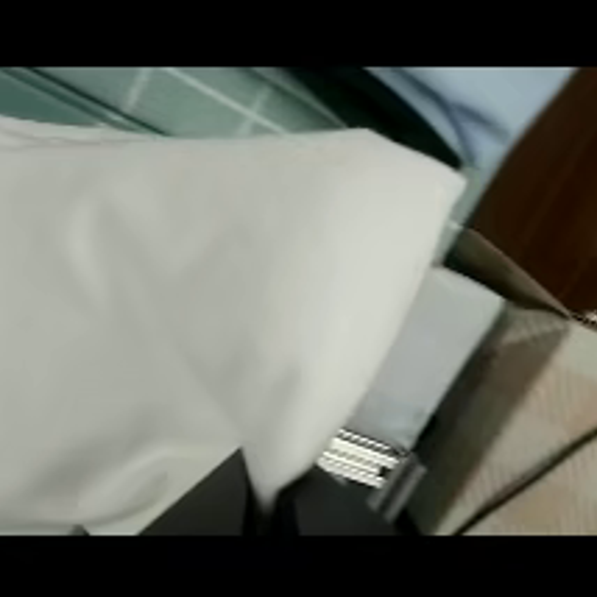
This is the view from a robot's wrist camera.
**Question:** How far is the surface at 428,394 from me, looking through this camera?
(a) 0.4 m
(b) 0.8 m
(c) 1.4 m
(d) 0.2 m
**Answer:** (a) 0.4 m

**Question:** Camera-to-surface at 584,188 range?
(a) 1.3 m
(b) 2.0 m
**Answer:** (a) 1.3 m

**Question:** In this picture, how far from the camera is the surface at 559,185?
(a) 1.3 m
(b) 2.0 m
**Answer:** (a) 1.3 m

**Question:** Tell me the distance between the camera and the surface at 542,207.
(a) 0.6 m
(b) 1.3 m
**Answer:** (b) 1.3 m

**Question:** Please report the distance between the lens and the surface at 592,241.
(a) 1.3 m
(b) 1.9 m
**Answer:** (a) 1.3 m

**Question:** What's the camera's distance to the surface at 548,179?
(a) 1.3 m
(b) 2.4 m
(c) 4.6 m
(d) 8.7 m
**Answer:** (a) 1.3 m

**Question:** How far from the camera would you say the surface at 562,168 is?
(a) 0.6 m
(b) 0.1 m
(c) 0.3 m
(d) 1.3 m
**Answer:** (d) 1.3 m

